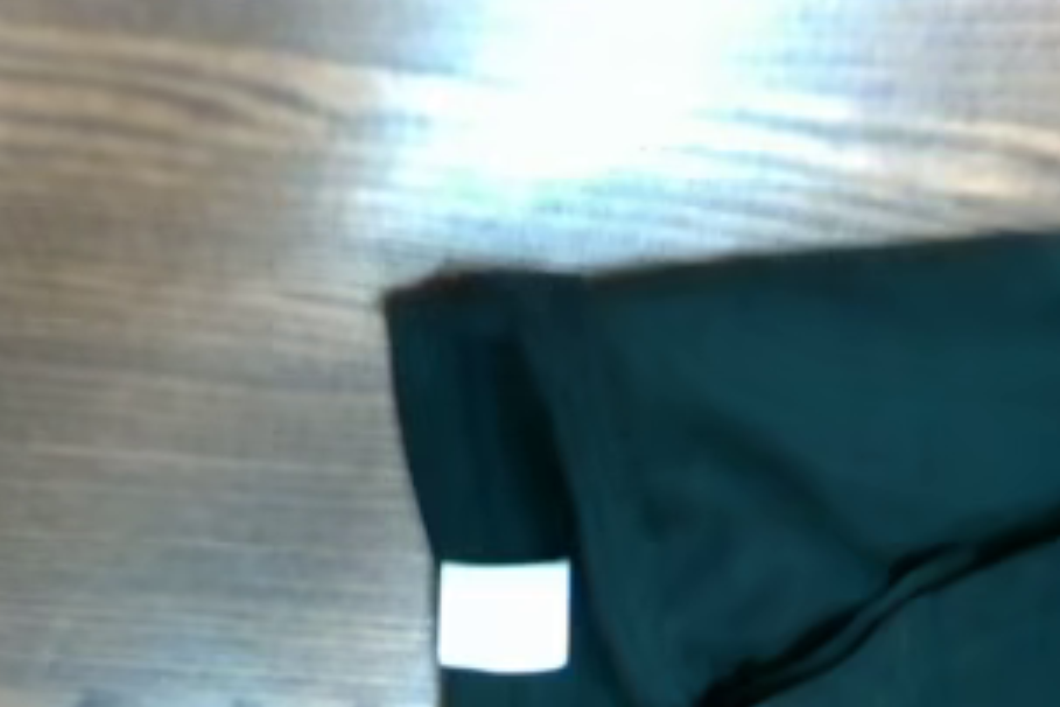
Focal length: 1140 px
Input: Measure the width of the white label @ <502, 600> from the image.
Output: 3.3 centimetres.
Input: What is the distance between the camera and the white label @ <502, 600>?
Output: 29.0 centimetres.
